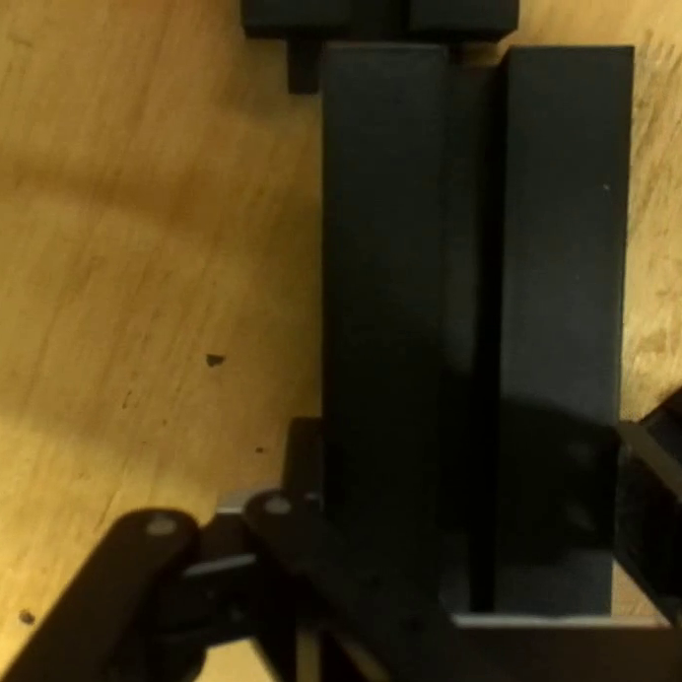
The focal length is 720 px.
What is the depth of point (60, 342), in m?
0.191
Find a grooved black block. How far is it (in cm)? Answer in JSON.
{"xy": [570, 85], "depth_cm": 14.1}
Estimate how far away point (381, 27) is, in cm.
16.2
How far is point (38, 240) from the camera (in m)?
0.185
